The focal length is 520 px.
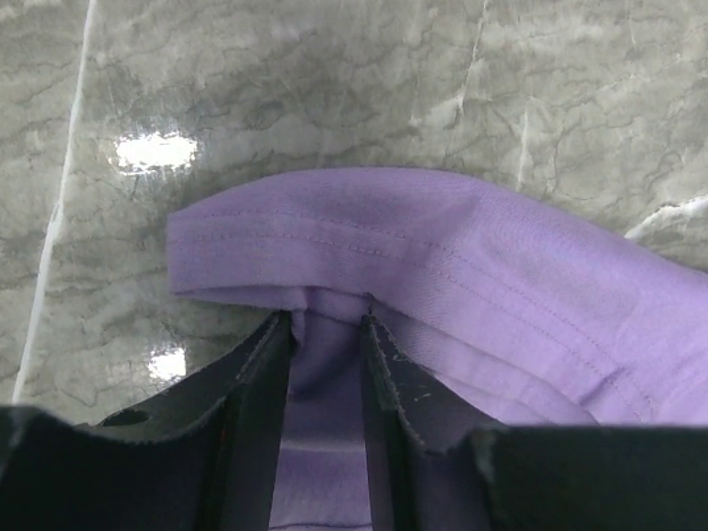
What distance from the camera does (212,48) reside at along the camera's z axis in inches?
5.16

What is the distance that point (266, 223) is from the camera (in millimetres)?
140

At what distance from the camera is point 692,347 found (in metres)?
0.17

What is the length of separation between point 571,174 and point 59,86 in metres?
0.15

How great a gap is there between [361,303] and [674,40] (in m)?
0.12

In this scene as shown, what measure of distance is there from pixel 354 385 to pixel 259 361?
2.34 inches

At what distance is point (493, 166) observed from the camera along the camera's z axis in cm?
15.5

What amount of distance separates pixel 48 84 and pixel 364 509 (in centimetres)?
15.1

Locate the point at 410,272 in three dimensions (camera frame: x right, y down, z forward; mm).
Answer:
(16, 2, 149)

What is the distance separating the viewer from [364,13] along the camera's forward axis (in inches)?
5.38

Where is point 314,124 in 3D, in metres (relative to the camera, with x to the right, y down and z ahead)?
(-0.011, -0.039, 0.141)

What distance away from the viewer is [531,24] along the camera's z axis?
147mm

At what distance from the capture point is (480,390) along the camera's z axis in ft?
0.53

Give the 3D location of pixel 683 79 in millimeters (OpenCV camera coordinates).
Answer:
(103, -58, 161)

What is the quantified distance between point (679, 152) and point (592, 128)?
3.3cm

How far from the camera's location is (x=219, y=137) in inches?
5.39

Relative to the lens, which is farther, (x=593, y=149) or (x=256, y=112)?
(x=593, y=149)

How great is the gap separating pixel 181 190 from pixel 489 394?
0.11 meters

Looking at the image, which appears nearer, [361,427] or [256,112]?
[256,112]

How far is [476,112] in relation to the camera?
0.15m
